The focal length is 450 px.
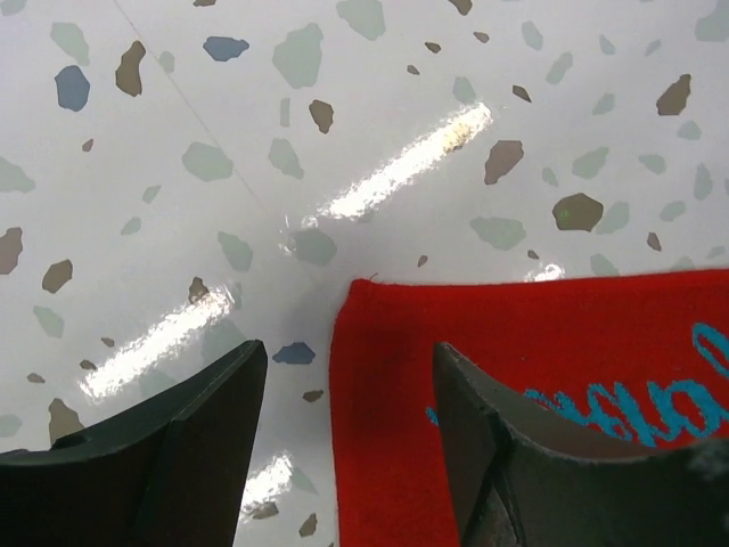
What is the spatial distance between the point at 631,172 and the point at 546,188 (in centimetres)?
3.7

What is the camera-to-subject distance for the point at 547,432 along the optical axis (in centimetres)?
7.6

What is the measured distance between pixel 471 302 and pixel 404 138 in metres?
0.069

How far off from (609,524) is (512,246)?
0.138 metres

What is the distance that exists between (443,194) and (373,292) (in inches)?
1.86

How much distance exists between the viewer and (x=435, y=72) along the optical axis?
17.0cm

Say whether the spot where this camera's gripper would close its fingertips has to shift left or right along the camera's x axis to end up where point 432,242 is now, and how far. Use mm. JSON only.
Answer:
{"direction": "right", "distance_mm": 32}

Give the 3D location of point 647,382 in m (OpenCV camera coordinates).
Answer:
(0.113, 0.043, 0.181)

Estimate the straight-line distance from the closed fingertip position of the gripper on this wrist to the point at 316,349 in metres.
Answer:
0.030

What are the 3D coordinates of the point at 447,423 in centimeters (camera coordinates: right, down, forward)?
(2.1, 4.1, 12.3)

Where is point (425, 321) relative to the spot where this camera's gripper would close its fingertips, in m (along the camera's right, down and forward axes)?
(0.029, -0.007, 0.027)

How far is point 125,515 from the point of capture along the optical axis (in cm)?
6.3

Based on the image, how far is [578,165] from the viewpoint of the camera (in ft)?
0.583

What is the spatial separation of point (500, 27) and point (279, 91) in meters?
0.089

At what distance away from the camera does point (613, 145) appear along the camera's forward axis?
17.8 cm

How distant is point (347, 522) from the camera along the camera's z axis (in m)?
0.178

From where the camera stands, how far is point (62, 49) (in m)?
0.158

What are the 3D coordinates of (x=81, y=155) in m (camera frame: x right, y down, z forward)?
(-0.107, -0.045, 0.161)

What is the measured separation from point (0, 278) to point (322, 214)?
0.121 meters

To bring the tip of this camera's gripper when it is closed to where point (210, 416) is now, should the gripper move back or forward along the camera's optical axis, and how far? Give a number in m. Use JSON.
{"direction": "back", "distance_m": 0.052}

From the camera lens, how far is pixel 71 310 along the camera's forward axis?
0.542ft

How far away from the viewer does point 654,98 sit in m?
0.178
